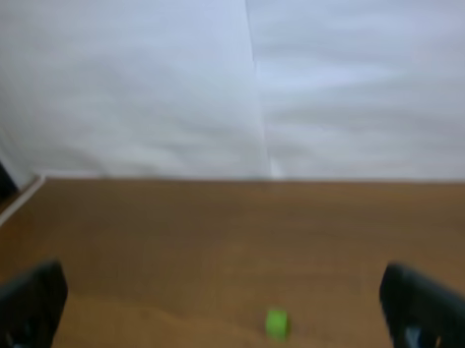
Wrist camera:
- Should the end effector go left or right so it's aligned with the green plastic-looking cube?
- I'd say right.
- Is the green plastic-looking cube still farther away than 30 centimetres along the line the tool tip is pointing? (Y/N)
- N.
